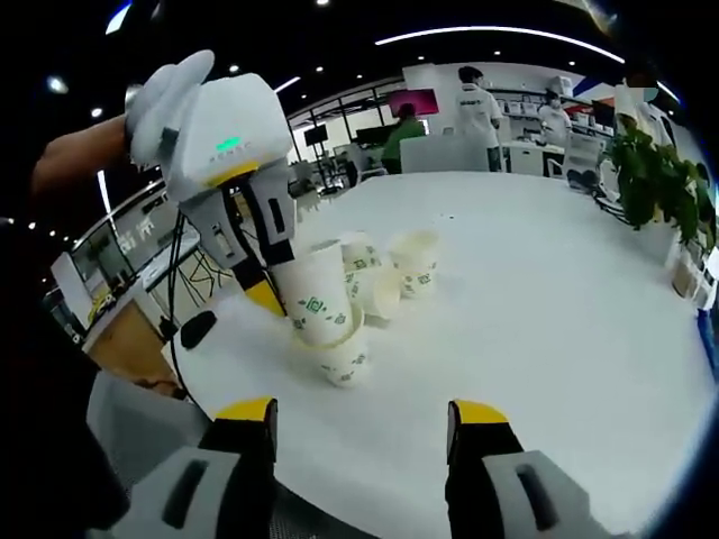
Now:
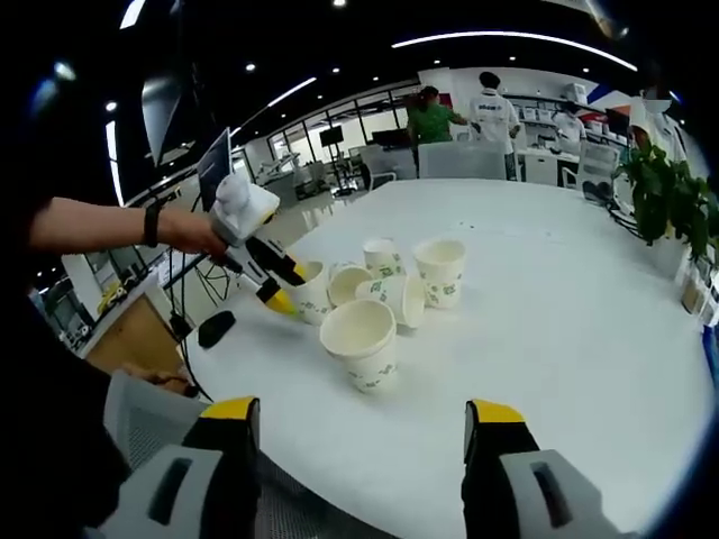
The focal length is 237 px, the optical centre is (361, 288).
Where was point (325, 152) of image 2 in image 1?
[310, 151]
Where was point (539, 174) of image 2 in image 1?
[525, 166]
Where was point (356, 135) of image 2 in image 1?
[341, 133]
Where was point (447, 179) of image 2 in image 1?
[429, 173]
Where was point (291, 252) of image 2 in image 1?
hidden
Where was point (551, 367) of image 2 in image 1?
[534, 356]
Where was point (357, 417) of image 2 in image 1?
[333, 411]
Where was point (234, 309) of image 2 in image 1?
[215, 309]
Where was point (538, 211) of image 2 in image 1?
[521, 201]
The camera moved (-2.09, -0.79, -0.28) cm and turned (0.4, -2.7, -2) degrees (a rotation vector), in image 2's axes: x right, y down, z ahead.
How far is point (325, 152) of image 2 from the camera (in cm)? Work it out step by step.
Match in image 1: (310, 151)
Lens distortion: too large to triangulate
Depth by eye ≈ 505.6 cm
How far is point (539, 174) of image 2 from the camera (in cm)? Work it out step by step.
Match in image 1: (525, 166)
Lens distortion: too large to triangulate
Depth by eye ≈ 170.5 cm
